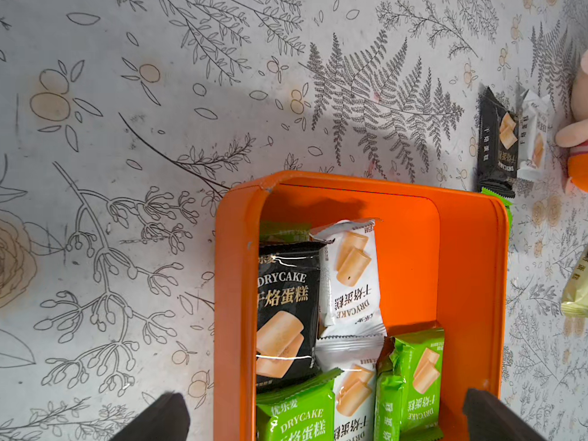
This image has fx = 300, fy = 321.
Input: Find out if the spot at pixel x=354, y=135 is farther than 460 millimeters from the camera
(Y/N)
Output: N
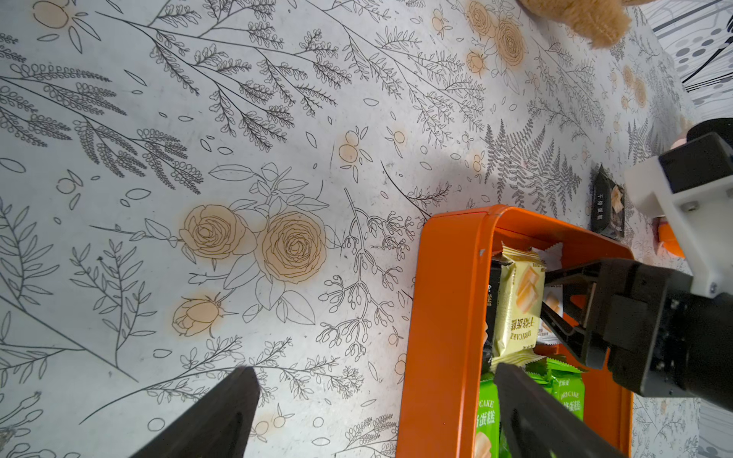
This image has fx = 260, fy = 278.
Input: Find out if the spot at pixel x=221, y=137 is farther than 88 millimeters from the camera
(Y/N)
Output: Y
